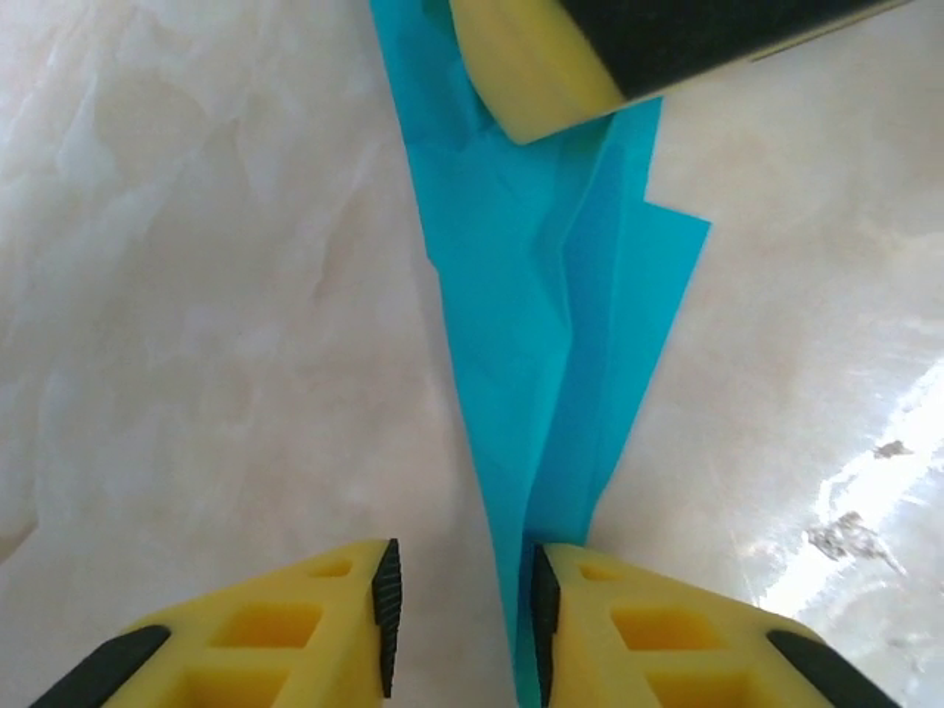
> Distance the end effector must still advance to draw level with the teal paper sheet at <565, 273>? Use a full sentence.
The remaining forward travel before the fingers are even with the teal paper sheet at <565, 273> is 2.7 cm.
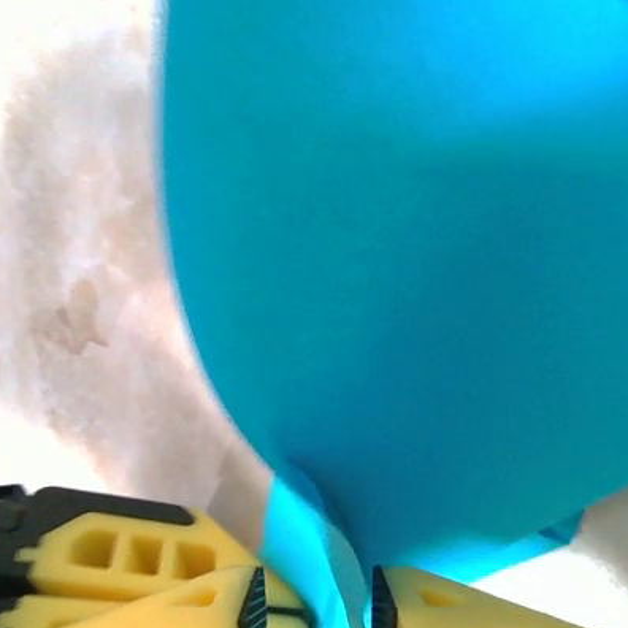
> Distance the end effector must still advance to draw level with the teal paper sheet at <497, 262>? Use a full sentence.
The remaining forward travel before the fingers are even with the teal paper sheet at <497, 262> is 2.7 cm.
